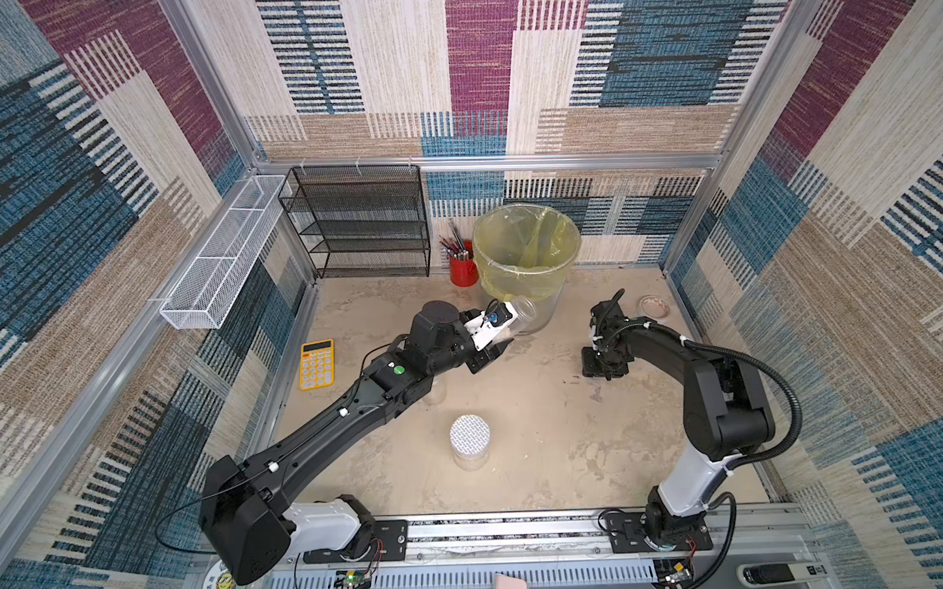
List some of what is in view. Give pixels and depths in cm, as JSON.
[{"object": "white wire mesh basket", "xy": [261, 201], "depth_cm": 93.4}, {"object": "black wire mesh shelf", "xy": [353, 221], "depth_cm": 112.3}, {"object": "yellow calculator", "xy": [318, 359], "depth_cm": 100.9}, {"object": "pens in red cup", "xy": [460, 252], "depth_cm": 104.5}, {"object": "red pen holder cup", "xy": [464, 275], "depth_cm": 117.8}]
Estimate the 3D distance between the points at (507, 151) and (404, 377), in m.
0.677
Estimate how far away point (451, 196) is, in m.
1.062
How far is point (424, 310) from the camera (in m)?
0.555
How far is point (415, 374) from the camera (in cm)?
54.3
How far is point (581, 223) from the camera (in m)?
1.149
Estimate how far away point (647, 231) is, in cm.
117.2
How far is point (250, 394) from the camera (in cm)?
93.4
